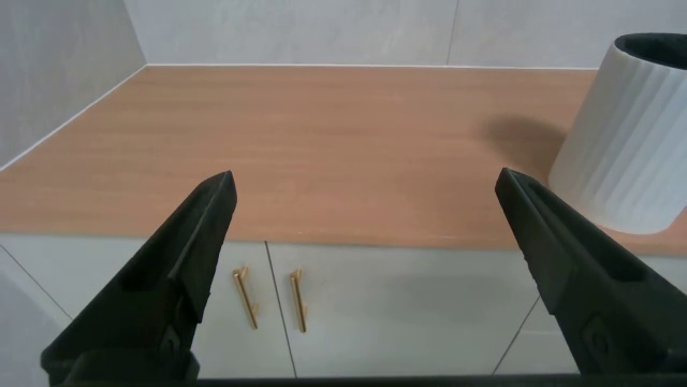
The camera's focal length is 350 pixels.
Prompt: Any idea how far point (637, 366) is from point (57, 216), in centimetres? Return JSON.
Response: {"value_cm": 59.2}

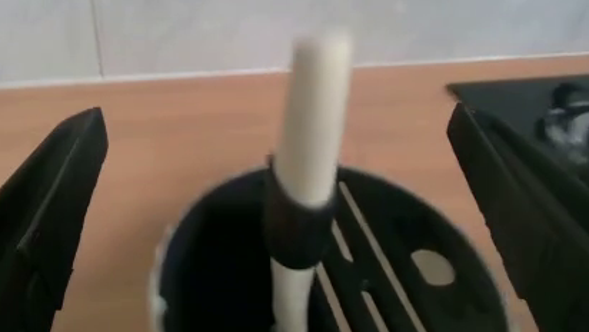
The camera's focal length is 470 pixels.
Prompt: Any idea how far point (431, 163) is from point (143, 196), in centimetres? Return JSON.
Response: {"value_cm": 32.5}

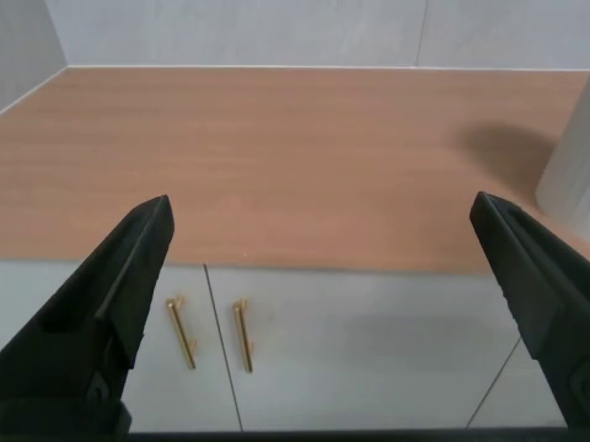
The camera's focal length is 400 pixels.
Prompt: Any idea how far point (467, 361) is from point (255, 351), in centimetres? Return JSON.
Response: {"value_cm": 30.2}

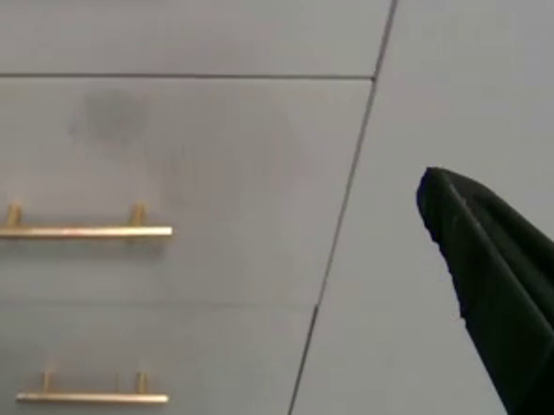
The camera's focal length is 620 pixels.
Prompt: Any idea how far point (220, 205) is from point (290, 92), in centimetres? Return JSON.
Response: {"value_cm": 11.0}

